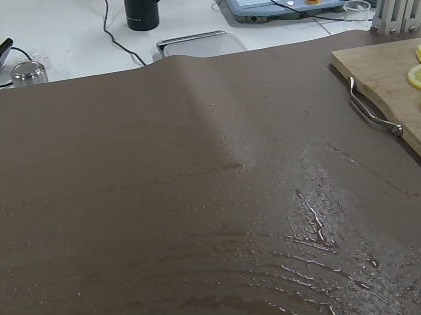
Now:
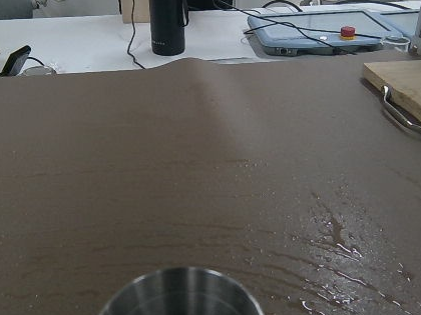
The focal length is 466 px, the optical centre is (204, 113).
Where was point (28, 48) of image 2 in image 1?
[10, 41]
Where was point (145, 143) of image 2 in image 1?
[151, 155]
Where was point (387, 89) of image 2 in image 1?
[353, 80]
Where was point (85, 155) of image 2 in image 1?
[102, 173]
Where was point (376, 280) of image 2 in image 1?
[351, 270]
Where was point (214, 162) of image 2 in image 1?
[213, 170]
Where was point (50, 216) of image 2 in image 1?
[87, 238]
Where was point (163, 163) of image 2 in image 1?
[171, 175]
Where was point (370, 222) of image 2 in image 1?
[344, 217]
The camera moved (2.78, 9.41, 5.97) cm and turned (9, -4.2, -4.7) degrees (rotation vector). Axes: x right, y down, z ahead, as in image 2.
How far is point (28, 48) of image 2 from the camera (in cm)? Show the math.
Same point in image 1: (10, 41)
Lens distortion: small
With the camera's turn undone = (10, 41) rotated by (-9, 4.2, 4.7) degrees = (55, 102)
Shift in y = 102 - 48 = 54 px
Pixels from centre = 102 - 113 = -11 px
Depth = (focal length · move down - pixels from centre · move ahead) / shift = (466 · 9.41 - (-11) · 5.97) / 54 = (4385.06 - (-65.67)) / 54 = 4450.73 / 54 = 82.4 cm
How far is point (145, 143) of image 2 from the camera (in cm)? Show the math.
Same point in image 1: (151, 155)
Lens distortion: small
With the camera's turn undone = (151, 155) rotated by (-9, 4.2, 4.7) degrees = (178, 227)
Shift in y = 227 - 143 = 84 px
Pixels from centre = 227 - 113 = 114 px
Depth = (focal length · move down - pixels from centre · move ahead) / shift = (466 · 9.41 - 114 · 5.97) / 84 = (4385.06 - 680.58) / 84 = 3704.48 / 84 = 44.1 cm
